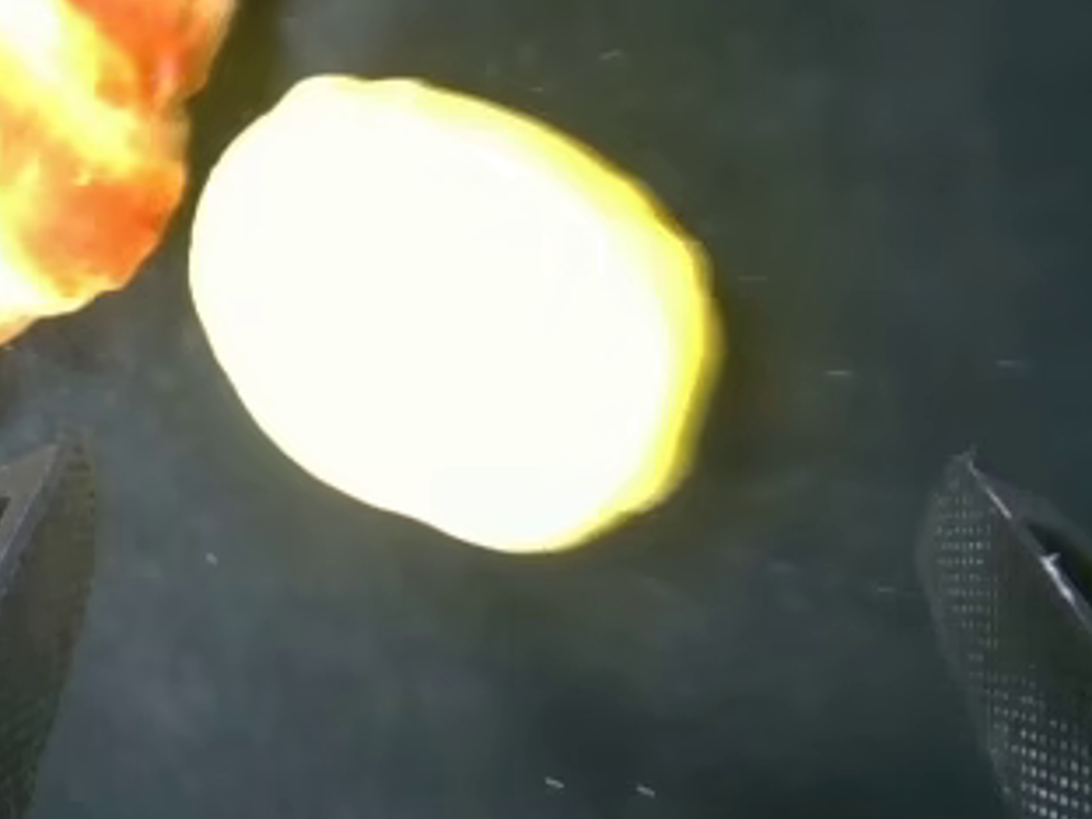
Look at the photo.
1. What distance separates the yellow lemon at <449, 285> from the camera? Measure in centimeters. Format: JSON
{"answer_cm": 14.9}
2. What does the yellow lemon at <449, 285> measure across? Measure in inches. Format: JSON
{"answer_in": 3.0}
